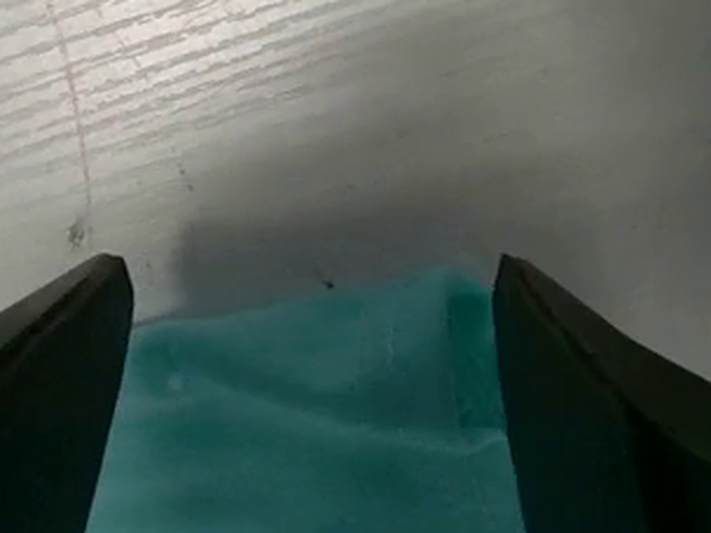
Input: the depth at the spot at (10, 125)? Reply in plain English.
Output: I'd estimate 17 centimetres.
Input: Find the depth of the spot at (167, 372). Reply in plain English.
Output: Roughly 18 centimetres.
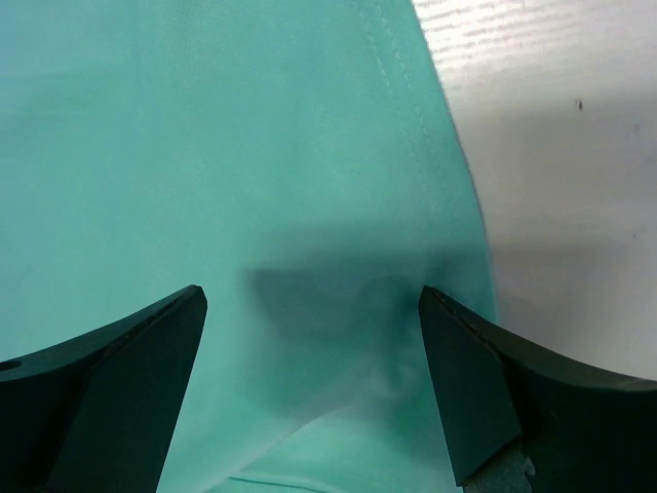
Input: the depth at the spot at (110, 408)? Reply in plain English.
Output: I'd estimate 9 centimetres.
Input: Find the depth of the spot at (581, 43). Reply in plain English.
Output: Roughly 11 centimetres.
